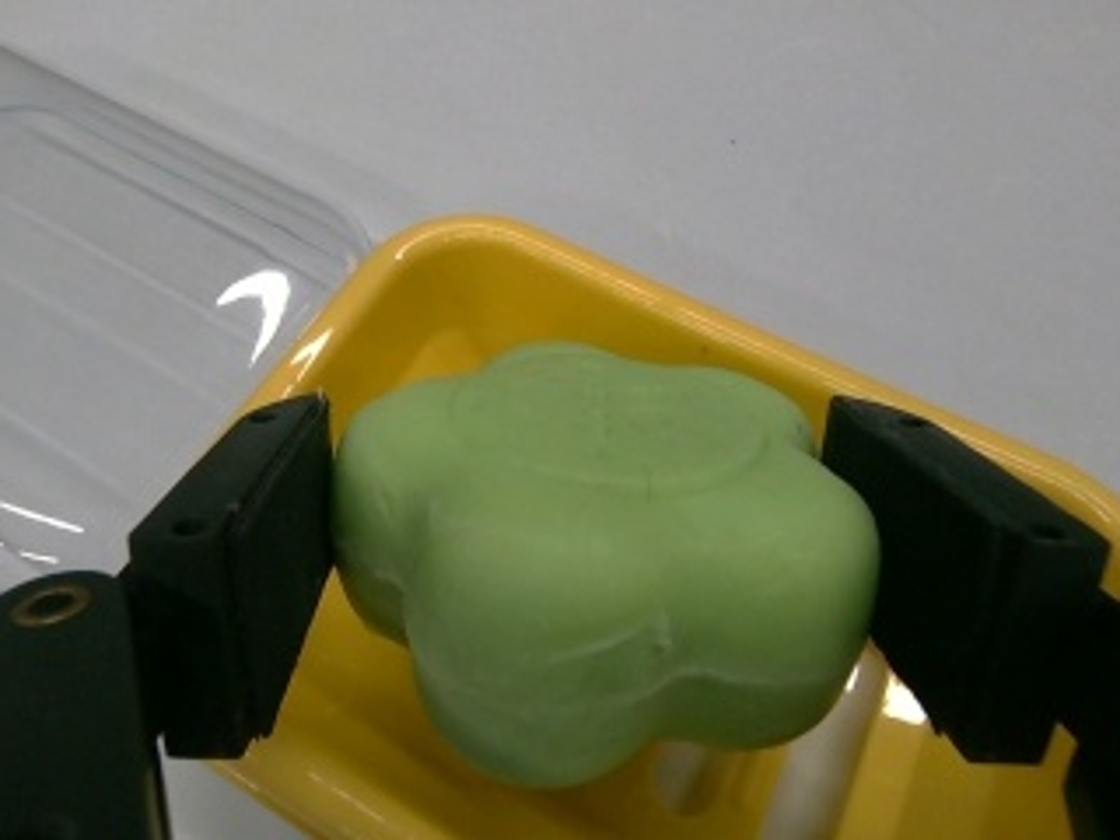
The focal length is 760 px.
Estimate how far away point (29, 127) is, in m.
0.19
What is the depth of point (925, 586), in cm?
7.7
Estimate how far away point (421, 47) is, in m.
0.20
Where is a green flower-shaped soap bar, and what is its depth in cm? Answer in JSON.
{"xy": [607, 540], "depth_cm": 7.1}
